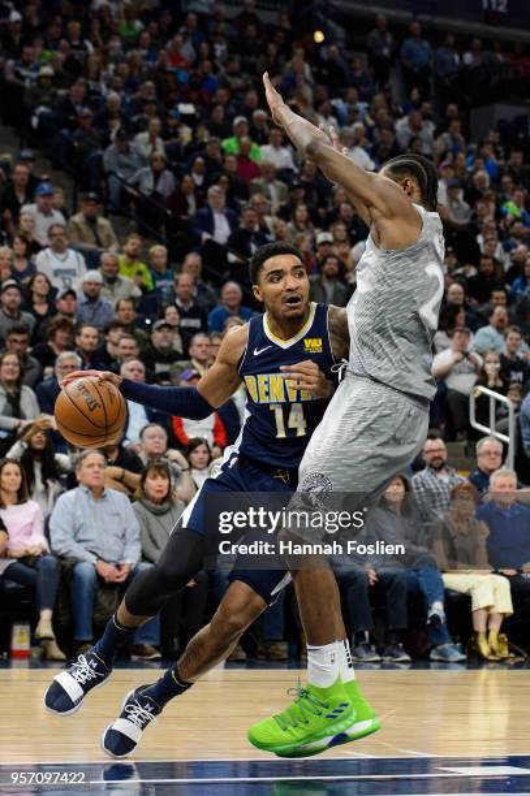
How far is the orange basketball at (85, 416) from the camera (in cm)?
547.3
